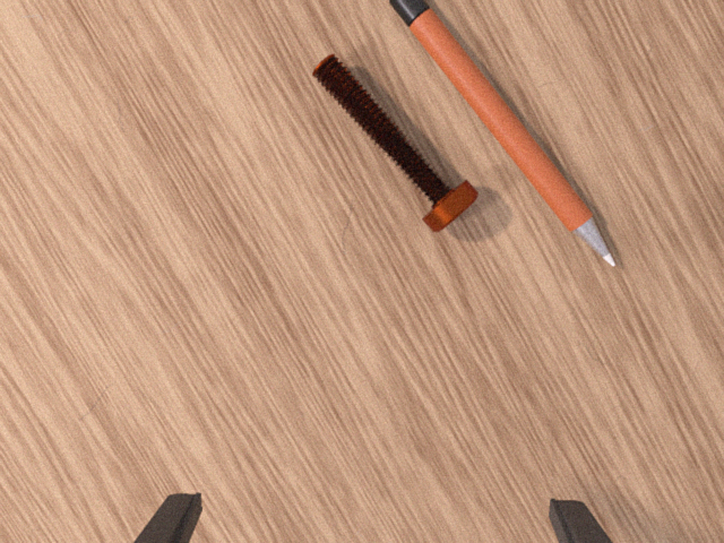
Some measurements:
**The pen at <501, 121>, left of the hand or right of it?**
right

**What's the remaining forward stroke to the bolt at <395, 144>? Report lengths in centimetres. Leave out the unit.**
12.3

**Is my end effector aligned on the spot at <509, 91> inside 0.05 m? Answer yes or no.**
no

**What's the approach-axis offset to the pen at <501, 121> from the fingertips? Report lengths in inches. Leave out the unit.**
4.9

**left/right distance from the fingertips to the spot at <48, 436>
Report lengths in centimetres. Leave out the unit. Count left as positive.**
14.7

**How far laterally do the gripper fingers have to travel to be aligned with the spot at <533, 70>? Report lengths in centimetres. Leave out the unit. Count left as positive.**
-6.0

